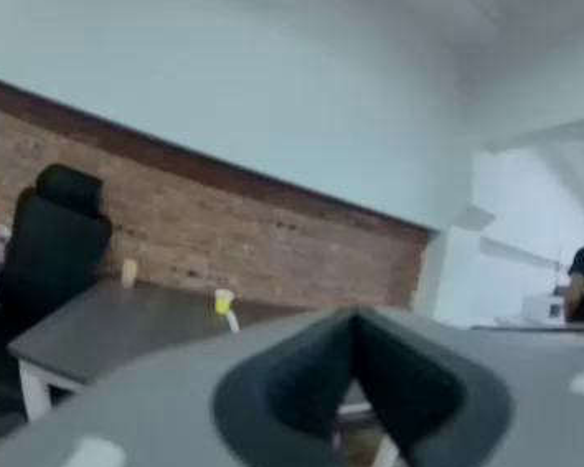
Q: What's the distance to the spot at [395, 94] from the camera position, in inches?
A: 53.4 in
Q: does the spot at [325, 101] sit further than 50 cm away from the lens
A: Yes
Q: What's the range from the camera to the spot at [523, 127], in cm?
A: 103.5 cm
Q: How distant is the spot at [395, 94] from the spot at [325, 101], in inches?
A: 21.0 in
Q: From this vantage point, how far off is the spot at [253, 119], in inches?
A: 44.4 in
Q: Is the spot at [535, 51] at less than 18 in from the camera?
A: No
